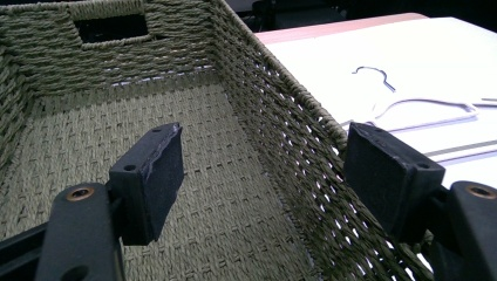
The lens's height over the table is 21.5 centimeters.
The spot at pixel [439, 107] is 0.0 centimeters above the table.
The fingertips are 14.1 centimeters off the table.
